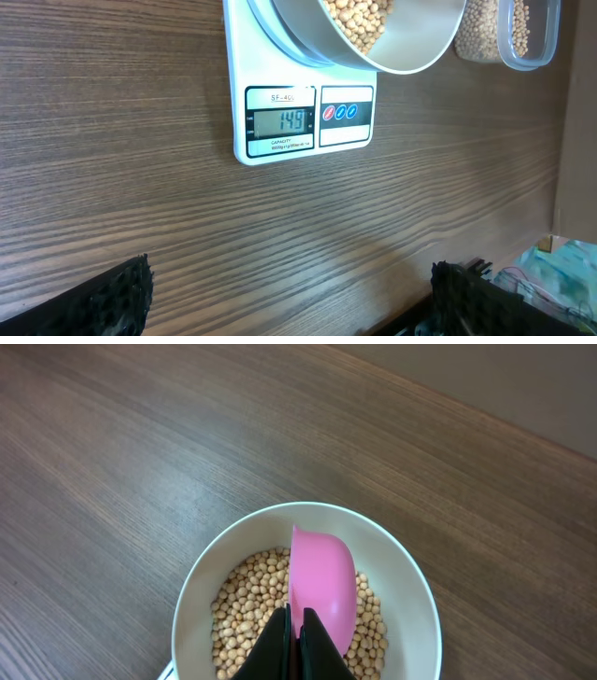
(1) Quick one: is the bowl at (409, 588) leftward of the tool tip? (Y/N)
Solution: N
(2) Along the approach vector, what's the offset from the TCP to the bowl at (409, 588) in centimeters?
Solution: 9.6
